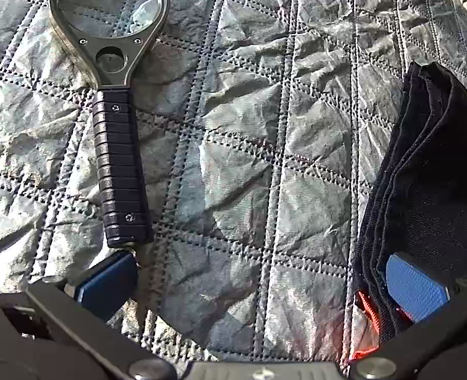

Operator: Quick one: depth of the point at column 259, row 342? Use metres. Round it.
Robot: 0.17 m
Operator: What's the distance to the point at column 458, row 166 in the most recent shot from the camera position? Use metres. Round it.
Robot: 0.25 m
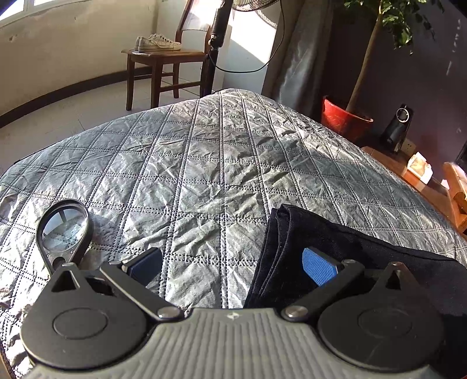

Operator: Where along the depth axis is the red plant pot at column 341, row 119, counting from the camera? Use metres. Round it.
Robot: 0.77 m
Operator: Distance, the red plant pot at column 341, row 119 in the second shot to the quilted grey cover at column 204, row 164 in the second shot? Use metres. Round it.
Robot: 0.75 m
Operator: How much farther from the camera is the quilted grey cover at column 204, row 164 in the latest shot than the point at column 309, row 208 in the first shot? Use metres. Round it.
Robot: 0.08 m
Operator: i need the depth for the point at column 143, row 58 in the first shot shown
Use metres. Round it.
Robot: 0.18 m
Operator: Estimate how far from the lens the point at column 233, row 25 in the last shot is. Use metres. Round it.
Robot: 0.86 m
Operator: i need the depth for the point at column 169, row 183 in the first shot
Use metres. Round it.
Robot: 0.17 m
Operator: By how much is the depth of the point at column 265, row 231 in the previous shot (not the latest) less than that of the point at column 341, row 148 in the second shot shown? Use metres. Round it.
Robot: 0.19 m
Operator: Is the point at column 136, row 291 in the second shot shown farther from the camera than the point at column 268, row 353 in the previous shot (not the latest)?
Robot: No
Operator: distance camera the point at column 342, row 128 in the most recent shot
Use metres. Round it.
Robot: 0.79 m
